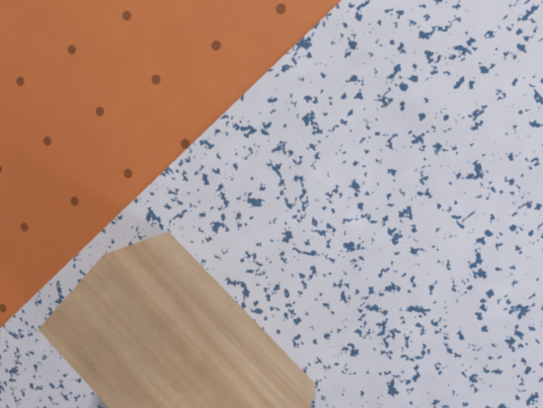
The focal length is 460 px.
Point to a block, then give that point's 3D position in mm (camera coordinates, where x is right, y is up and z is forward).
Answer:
(175, 347), at (-36, -54, 174)

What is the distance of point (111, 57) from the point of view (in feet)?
0.752

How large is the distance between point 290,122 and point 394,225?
6.6cm

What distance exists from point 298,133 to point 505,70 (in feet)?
0.300

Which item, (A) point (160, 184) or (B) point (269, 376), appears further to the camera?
(A) point (160, 184)

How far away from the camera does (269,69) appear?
21.1cm

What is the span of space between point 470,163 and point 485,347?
8.1 centimetres

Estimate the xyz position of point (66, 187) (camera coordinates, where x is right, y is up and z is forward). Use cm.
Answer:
(-10.8, 0.9, 24.3)

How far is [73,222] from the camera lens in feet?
0.800

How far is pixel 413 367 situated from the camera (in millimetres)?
209

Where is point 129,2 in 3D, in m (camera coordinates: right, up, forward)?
(-0.070, 0.099, 0.224)

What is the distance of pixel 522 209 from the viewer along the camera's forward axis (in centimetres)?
19.1

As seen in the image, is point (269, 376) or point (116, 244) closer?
point (269, 376)

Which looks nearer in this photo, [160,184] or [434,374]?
[434,374]

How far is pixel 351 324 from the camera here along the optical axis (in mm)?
214

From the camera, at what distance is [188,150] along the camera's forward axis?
22.4 centimetres

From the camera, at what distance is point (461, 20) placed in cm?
18.9

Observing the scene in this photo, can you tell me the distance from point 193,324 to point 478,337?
0.124 metres
